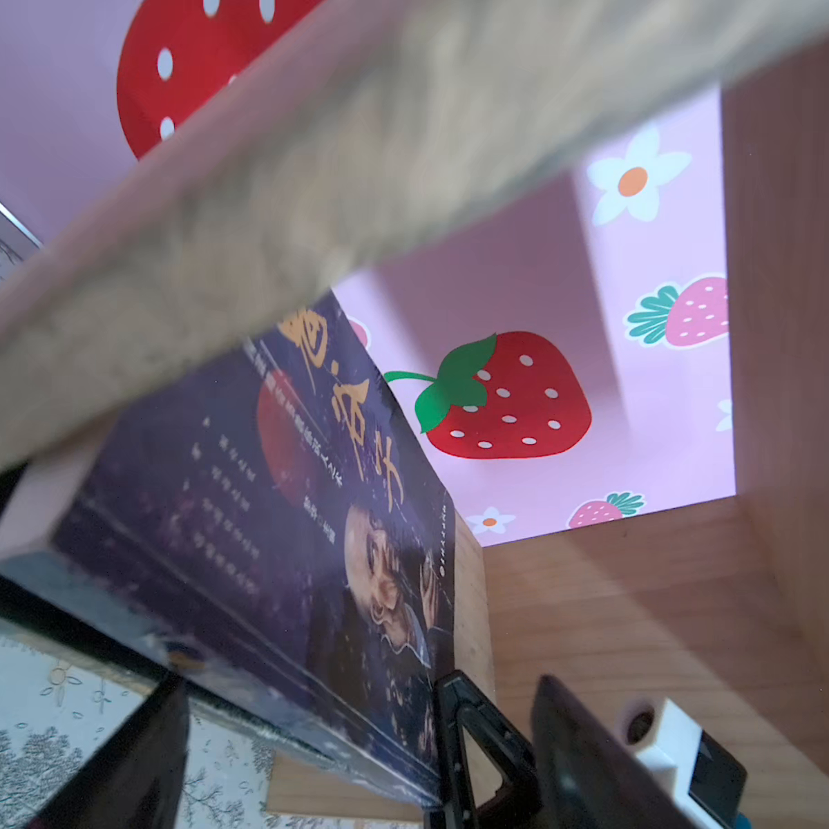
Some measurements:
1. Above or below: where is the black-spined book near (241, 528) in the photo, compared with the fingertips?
above
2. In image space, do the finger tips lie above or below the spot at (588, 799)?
above
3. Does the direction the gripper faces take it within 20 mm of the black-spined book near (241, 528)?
no
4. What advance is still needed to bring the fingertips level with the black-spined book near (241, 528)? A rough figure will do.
about 1 in
